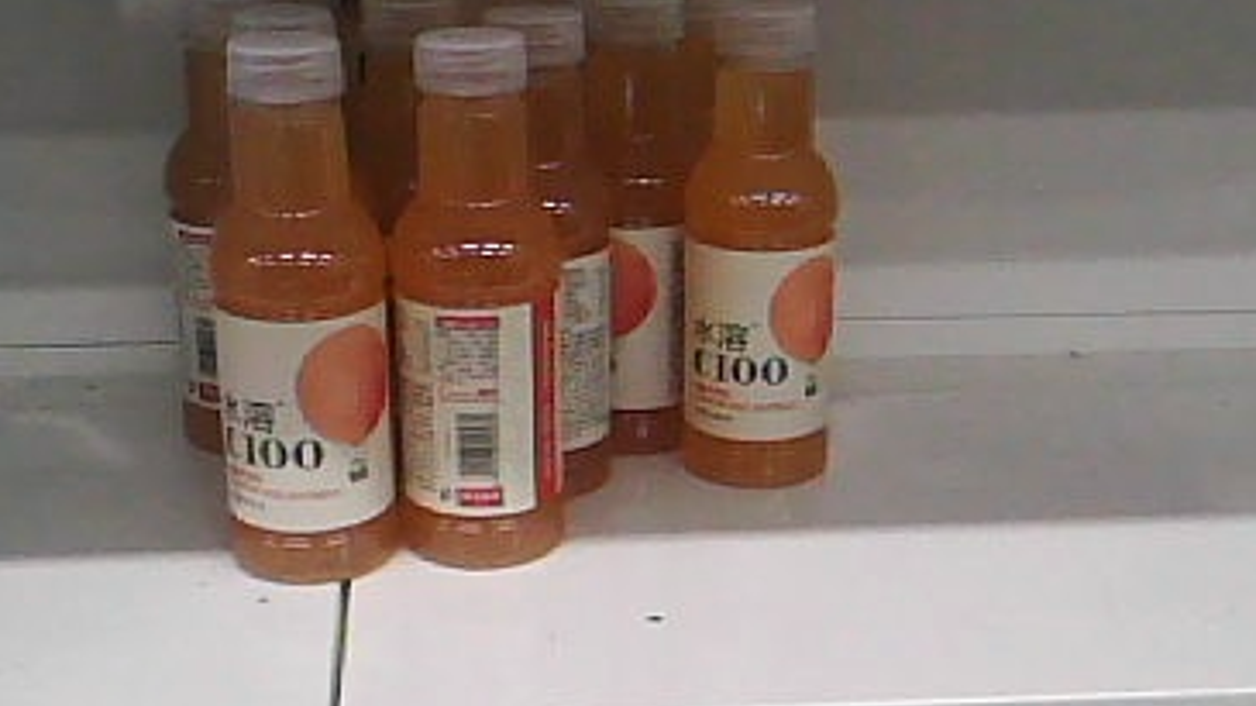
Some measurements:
real length of the orange juice bottle seen at x=476, y=270: 7.8 in
the orange juice bottle seen at x=476, y=270 width: 2.3 in
